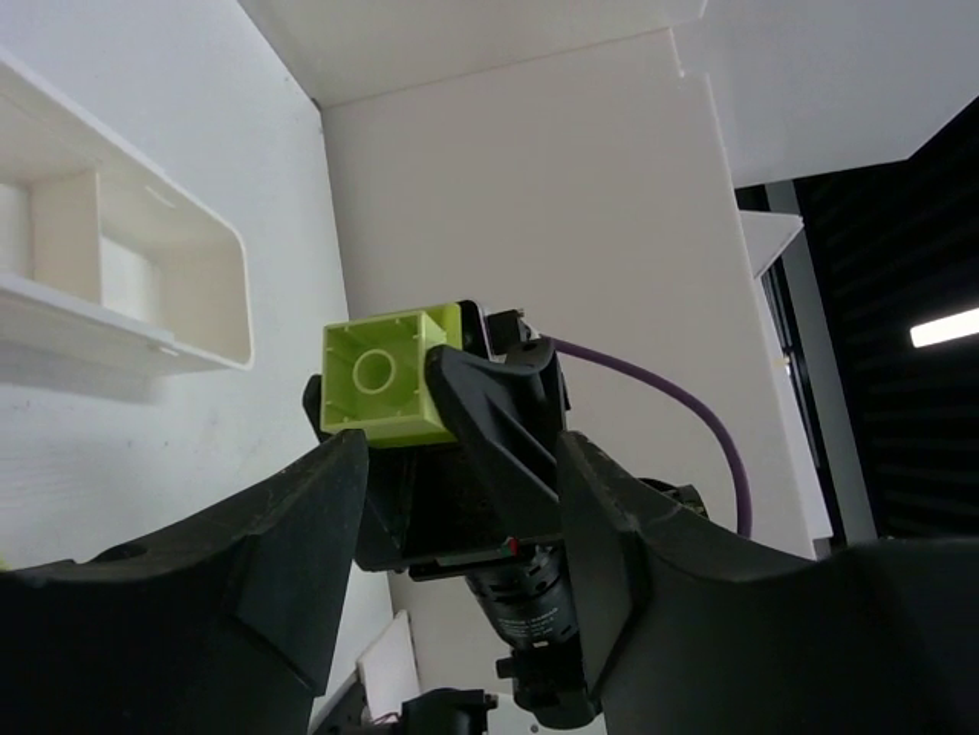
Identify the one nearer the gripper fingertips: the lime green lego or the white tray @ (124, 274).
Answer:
The lime green lego.
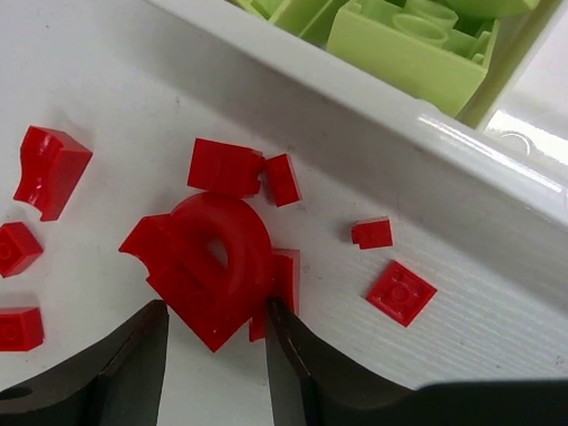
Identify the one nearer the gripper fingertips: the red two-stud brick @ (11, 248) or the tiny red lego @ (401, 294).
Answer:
The tiny red lego.
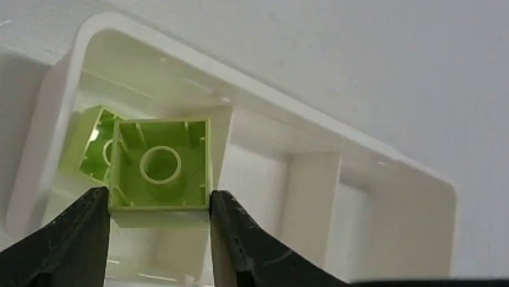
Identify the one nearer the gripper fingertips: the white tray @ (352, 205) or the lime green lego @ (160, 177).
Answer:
The lime green lego.
